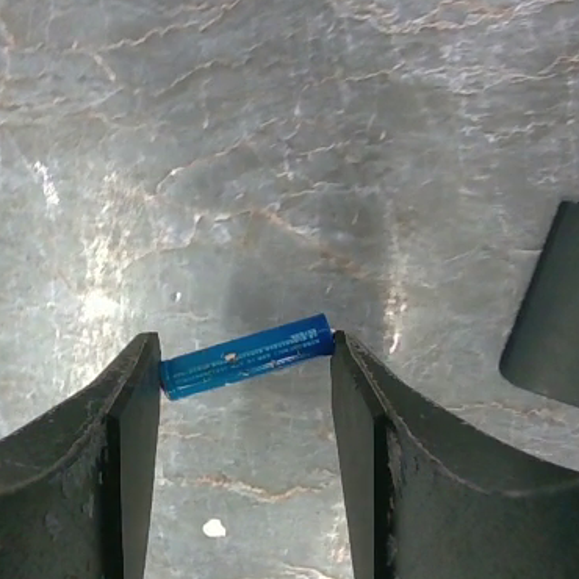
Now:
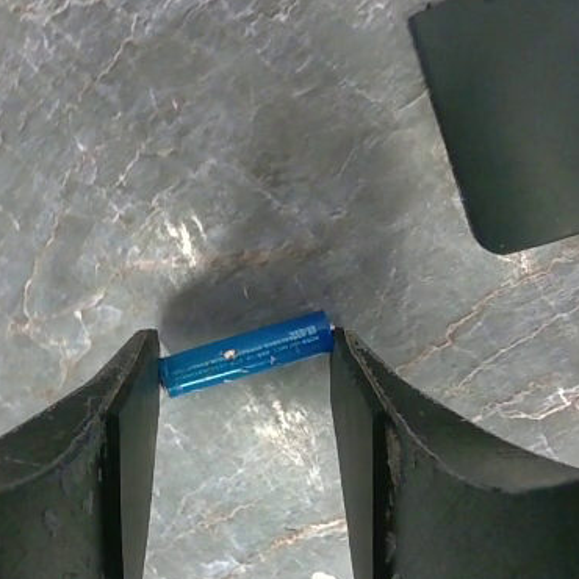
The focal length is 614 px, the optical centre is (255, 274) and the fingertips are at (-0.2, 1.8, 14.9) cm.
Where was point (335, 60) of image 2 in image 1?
[502, 189]
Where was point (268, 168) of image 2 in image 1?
[408, 221]
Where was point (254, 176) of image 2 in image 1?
[395, 219]
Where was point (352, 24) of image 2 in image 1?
[528, 177]
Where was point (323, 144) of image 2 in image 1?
[454, 234]
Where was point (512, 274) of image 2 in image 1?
[503, 401]
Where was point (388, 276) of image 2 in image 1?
[429, 347]
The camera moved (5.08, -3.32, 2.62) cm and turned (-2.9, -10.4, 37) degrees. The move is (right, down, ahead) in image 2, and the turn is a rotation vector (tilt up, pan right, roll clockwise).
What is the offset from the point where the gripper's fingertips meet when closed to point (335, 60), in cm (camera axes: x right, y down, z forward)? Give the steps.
In image 1: (502, 189)
Lens distortion: small
With the camera's turn undone = (502, 189) rotated by (2.9, 10.4, -37) degrees = (514, -31)
Shift in x = 514 - 335 = 179 px
Pixels from centre = 514 - 255 = 259 px
Depth = (focal length · move right - pixels from centre · move ahead) / shift = (614 · 5.08 - 259 · 2.62) / 179 = (3119.12 - 678.58) / 179 = 2440.54 / 179 = 13.6 cm
Right of the camera = (x - centre x) · depth / focal length = (335 - 255) · 13.6 / 614 = 1.8 cm
Down from the camera = (y - centre y) · depth / focal length = (60 - 274) · 13.6 / 614 = -4.7 cm
Offset = (right, down, depth) - fingertips = (1.8, -4.7, 13.6) - (-0.2, 1.8, 14.9) = (2.0, -6.5, -1.3) cm
Between the fingers? no
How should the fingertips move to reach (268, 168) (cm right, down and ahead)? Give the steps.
In image 1: (408, 221)
Lens distortion: small
With the camera's turn undone = (408, 221) rotated by (2.9, 10.4, -37) degrees = (449, 64)
Shift in x = 449 - 268 = 181 px
Pixels from centre = 449 - 255 = 194 px
Depth = (focal length · move right - pixels from centre · move ahead) / shift = (614 · 5.08 - 194 · 2.62) / 181 = (3119.12 - 508.28) / 181 = 2610.84 / 181 = 14.4 cm
Right of the camera = (x - centre x) · depth / focal length = (268 - 255) · 14.4 / 614 = 0.3 cm
Down from the camera = (y - centre y) · depth / focal length = (168 - 274) · 14.4 / 614 = -2.5 cm
Offset = (right, down, depth) - fingertips = (0.3, -2.5, 14.4) - (-0.2, 1.8, 14.9) = (0.5, -4.3, -0.5) cm
Between the fingers? no
